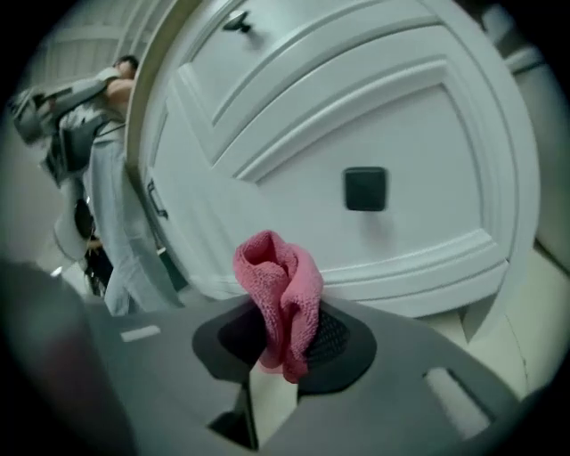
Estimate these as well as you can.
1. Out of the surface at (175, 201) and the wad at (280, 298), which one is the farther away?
The surface at (175, 201) is deeper.
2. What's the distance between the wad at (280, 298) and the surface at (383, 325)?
Estimated: 6.0 cm.
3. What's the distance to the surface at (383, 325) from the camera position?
Maybe 5.0 cm.
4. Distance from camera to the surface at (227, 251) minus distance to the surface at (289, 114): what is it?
13.6 cm.
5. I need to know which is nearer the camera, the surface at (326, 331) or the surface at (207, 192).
The surface at (326, 331) is nearer the lens.
